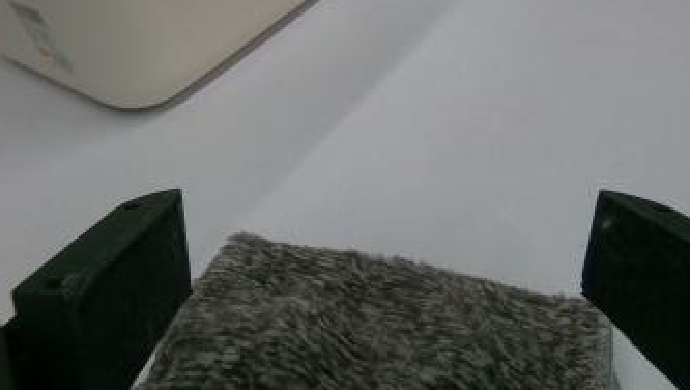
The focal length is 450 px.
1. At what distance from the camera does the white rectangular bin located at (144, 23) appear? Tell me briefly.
Close to 20.9 centimeters.
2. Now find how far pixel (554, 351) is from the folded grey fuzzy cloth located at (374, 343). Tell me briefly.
About 5.3 centimeters.
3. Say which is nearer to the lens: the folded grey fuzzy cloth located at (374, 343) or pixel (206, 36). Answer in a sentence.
The folded grey fuzzy cloth located at (374, 343) sits closer.
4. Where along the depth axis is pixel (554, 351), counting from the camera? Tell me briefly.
Somewhere near 13.1 centimeters.
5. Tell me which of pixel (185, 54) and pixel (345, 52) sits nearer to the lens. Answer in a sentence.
Pixel (185, 54) is the nearer one.
